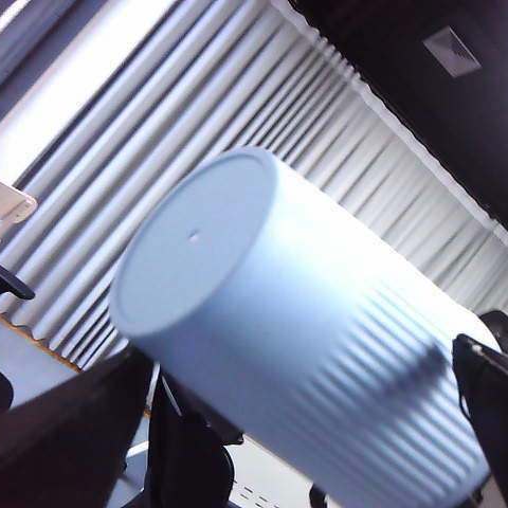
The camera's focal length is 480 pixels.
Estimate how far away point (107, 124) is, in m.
3.01
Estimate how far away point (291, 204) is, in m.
0.13
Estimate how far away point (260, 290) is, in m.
0.12
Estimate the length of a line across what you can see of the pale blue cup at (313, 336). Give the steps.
Actual size ~ 12.6 cm
Opposite edges: (153, 210), (487, 474)
Size in pixels = sqrt((487 - 153)**2 + (474 - 210)**2) = 426 px
